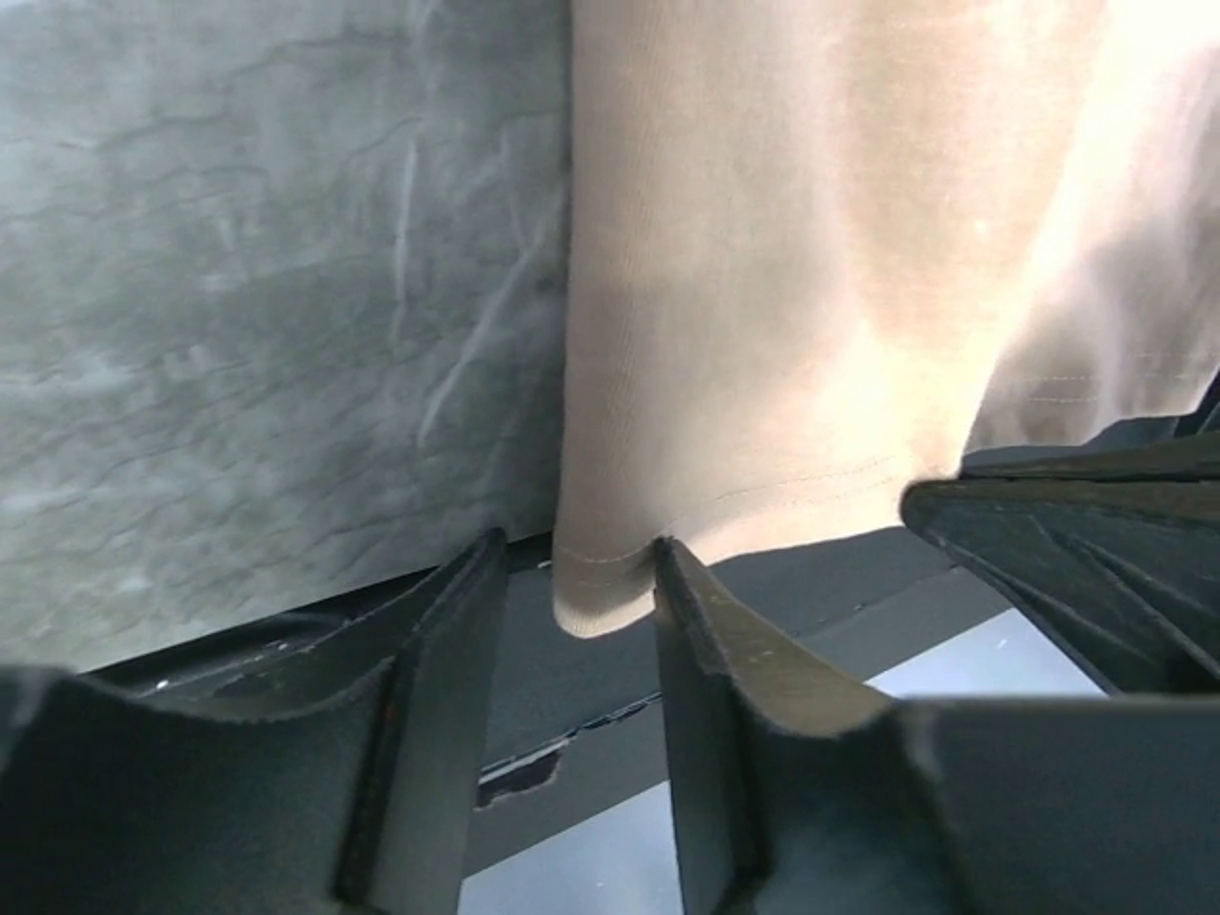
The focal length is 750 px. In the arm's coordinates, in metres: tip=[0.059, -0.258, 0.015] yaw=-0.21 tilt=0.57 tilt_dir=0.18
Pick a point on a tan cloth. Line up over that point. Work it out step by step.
Tan cloth: pixel (891, 237)
Spot straight below the gripper: (577, 550)
Error right in the picture ≈ 0.070 m
Error up in the picture ≈ 0.052 m
Picture right, in the arm's axes = (cos(yaw), sin(yaw)) = (cos(-0.21), sin(-0.21)) = (0.978, -0.208)
Picture up, in the arm's axes = (-sin(yaw), cos(yaw)) = (0.208, 0.978)
Move = error right · picture right + error up · picture up = 0.070 · (0.978, -0.208) + 0.052 · (0.208, 0.978) = (0.079, 0.036) m
Target = tip + move = (0.059, -0.258) + (0.079, 0.036) = (0.138, -0.222) m
Distance to move = √(0.079² + 0.036²) = 0.087 m
Lined up before moving (within 0.02 m)? 0.087 ≥ 0.02, so no
